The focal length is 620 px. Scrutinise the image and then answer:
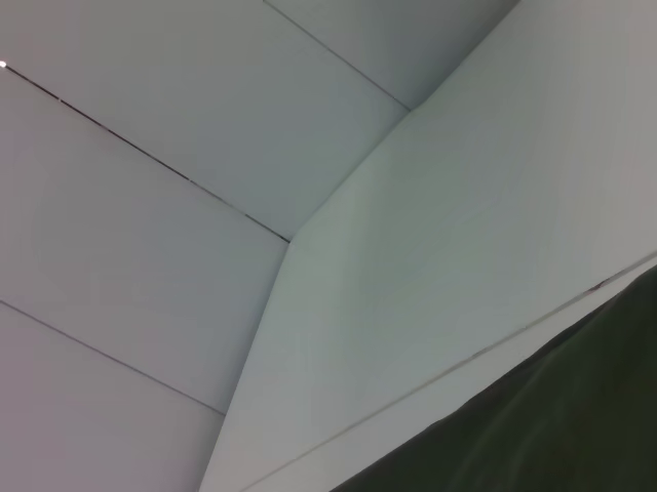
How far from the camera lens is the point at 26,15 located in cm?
99.5

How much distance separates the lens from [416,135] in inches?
37.08

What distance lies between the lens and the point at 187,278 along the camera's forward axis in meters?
1.096

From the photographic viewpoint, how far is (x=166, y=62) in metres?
1.029

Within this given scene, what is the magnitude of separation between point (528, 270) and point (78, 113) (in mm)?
878

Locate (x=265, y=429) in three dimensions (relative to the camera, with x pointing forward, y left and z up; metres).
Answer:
(0.812, 0.090, -0.237)

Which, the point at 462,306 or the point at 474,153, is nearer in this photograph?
the point at 462,306

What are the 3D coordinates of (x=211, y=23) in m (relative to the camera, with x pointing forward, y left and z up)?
(0.982, 0.192, 0.354)

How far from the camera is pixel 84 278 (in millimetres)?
989

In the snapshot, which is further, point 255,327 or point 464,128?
point 255,327

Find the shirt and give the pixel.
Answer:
(555, 420)

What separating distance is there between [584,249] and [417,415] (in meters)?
0.189

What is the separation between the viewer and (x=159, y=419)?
970mm

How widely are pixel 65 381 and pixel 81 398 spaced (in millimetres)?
34

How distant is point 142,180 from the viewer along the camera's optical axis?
1.112 meters

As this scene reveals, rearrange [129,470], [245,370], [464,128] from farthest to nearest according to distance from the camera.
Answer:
[245,370] → [129,470] → [464,128]

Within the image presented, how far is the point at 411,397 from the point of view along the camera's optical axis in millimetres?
540

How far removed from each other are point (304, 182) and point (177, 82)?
282mm
